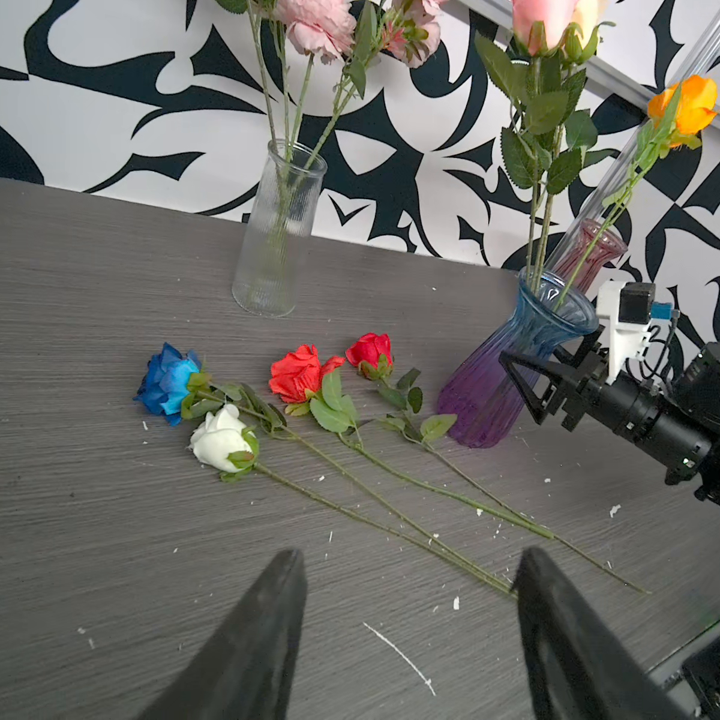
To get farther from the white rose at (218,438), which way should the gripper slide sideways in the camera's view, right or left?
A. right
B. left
A
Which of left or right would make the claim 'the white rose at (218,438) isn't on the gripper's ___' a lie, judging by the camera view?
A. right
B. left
B
